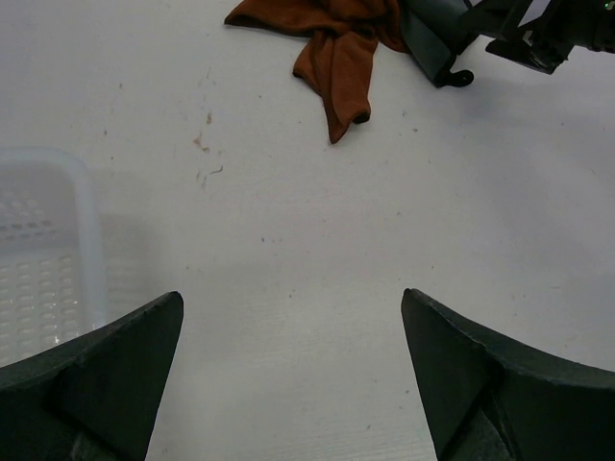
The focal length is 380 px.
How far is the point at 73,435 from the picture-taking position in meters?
0.08

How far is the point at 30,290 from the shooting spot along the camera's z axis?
31.4 cm

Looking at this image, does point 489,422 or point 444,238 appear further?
point 444,238

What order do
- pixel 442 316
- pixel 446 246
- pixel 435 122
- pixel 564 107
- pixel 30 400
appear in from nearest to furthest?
pixel 30 400 → pixel 442 316 → pixel 446 246 → pixel 435 122 → pixel 564 107

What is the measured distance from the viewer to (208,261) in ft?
1.19

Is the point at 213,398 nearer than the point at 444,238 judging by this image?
Yes

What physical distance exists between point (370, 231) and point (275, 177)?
0.395 ft

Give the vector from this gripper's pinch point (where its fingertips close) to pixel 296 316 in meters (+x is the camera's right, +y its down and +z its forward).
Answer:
(-0.009, 0.055, 0.213)

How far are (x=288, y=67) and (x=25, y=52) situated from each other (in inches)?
11.35

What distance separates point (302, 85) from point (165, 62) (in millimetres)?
162

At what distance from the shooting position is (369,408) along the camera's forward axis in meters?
0.34

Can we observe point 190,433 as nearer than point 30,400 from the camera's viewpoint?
No

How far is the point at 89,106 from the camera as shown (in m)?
0.39

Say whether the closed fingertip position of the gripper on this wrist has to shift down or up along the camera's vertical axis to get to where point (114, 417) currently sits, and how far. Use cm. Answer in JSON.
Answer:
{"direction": "down", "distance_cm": 2.3}

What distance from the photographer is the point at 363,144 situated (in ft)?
1.49

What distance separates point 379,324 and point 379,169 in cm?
18.1

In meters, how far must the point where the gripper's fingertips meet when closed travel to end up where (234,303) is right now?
0.22

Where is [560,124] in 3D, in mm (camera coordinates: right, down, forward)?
(364, -161, 546)

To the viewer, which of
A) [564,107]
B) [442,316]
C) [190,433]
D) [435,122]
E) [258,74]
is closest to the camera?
[442,316]

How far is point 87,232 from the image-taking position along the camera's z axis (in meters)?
0.25

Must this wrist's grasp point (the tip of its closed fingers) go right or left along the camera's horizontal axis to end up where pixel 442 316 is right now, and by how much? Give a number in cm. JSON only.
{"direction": "right", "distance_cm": 4.6}

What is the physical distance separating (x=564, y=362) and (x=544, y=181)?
50.2cm

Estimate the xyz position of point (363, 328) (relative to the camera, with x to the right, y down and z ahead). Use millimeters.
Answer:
(49, 95, 371)

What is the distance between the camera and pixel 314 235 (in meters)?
0.40

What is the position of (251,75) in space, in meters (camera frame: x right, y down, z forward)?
(-0.076, -0.193, 0.454)

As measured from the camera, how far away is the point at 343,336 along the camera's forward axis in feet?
1.20

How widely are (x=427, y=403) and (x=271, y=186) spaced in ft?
1.04
